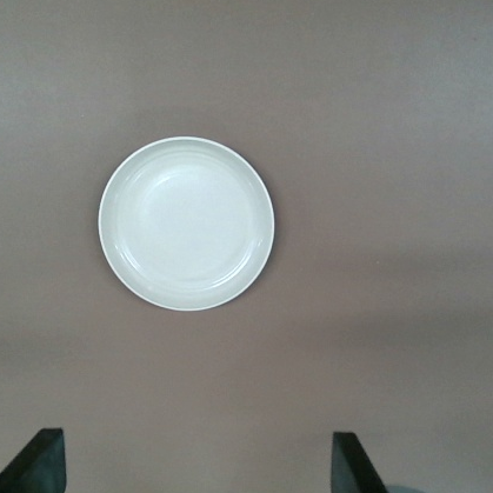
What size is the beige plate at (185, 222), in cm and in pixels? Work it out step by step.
Real size ≈ 20.1 cm
Edge pixels: (98, 224), (274, 224)
Apparent size = 274 − 98 = 176 px
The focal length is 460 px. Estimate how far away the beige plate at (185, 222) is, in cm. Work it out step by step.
Distance from the camera = focal length × real size ÷ apparent size = 460 × 20.1 ÷ 176 = 52.5 cm
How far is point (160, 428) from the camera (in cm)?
60.4
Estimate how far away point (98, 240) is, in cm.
54.3
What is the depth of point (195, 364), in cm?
58.2
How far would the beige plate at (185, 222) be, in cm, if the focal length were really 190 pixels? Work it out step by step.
Distance from the camera = focal length × real size ÷ apparent size = 190 × 20.1 ÷ 176 = 21.7 cm
